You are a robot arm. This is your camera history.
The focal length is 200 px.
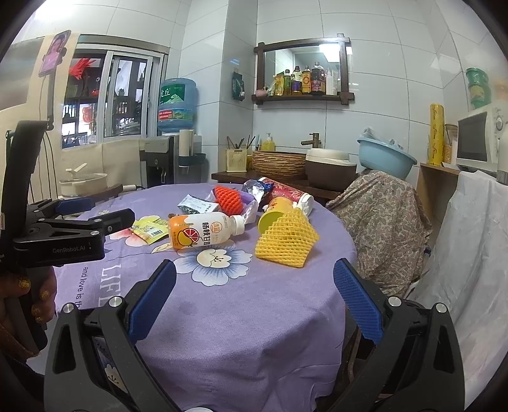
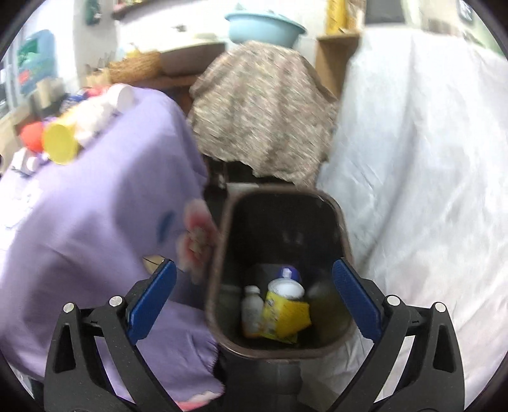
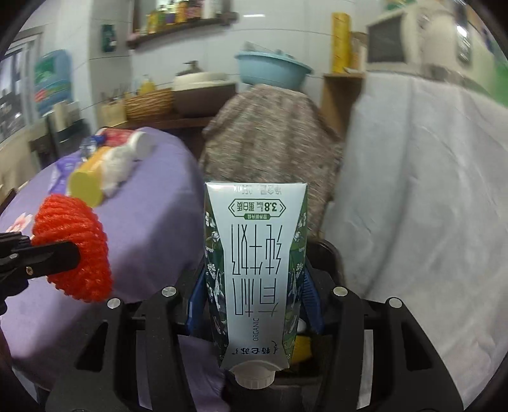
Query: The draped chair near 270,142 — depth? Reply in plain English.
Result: The depth at the draped chair near 270,142 is 72 cm.
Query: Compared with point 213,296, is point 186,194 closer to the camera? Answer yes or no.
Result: no
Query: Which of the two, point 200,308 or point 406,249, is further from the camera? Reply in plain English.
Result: Of point 200,308 and point 406,249, the one farther from the camera is point 406,249.
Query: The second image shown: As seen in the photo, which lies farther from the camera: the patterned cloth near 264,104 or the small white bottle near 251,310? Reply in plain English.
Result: Of the patterned cloth near 264,104 and the small white bottle near 251,310, the more remote from the camera is the patterned cloth.
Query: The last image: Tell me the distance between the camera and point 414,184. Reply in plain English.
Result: The estimated depth of point 414,184 from the camera is 22 cm.
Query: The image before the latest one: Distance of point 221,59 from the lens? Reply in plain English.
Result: Point 221,59 is at a depth of 55 cm.
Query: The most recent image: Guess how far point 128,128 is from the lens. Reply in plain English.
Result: The distance from the camera to point 128,128 is 74 cm.
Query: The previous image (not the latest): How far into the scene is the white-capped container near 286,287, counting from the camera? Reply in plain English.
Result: The white-capped container near 286,287 lies at roughly 47 cm from the camera.
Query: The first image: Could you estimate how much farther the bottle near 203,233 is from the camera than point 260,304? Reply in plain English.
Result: How much farther the bottle near 203,233 is than point 260,304 from the camera: 11 cm.
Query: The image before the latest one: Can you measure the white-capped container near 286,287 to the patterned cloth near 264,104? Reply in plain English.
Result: A straight line from the white-capped container near 286,287 to the patterned cloth near 264,104 would be 61 cm long.
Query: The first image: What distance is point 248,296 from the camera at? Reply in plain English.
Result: The range from the camera to point 248,296 is 24 cm.
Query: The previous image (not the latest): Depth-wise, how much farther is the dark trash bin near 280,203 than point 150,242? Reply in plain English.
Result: The front-to-back separation from point 150,242 back to the dark trash bin near 280,203 is 19 cm.
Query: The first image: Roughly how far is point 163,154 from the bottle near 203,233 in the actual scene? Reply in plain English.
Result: A straight line from point 163,154 to the bottle near 203,233 would be 99 cm long.
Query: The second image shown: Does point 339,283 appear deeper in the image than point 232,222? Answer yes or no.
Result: no
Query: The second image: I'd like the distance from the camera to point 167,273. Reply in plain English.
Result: The range from the camera to point 167,273 is 10 cm.
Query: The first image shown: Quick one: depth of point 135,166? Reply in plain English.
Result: Seen from the camera, point 135,166 lies at a depth of 120 cm.
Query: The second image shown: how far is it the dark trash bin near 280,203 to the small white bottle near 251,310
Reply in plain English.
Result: The direct distance between the dark trash bin near 280,203 and the small white bottle near 251,310 works out to 28 cm.
